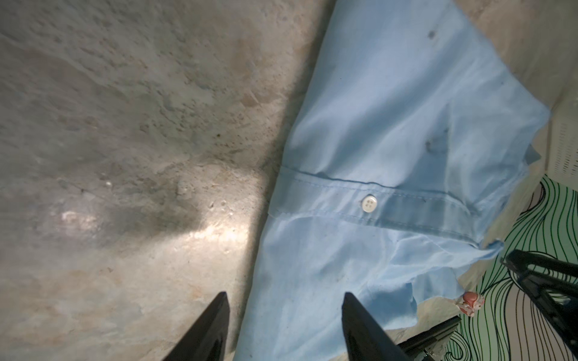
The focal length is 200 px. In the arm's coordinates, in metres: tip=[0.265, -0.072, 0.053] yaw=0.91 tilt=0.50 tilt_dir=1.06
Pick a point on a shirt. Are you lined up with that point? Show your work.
Shirt: pixel (390, 125)
Going straight down, the gripper lands at: (248, 240)
Gap right in the image ≈ 0.083 m
Gap up in the image ≈ 0.068 m
Image right, in the arm's axes = (cos(yaw), sin(yaw)) = (cos(0.91), sin(0.91)) = (0.614, 0.790)
Image up, in the arm's axes = (-sin(yaw), cos(yaw)) = (-0.790, 0.614)
Move = gap right * image right + gap up * image up = 0.083 * (0.614, 0.790) + 0.068 * (-0.790, 0.614) = (-0.003, 0.107) m
Goal = tip + move = (0.265, -0.072) + (-0.003, 0.107) = (0.262, 0.035) m
Distance to move = sqrt((-0.003)^2 + 0.107^2) = 0.107 m
Lined up (within 0.02 m)? 0.107 >= 0.02, so no
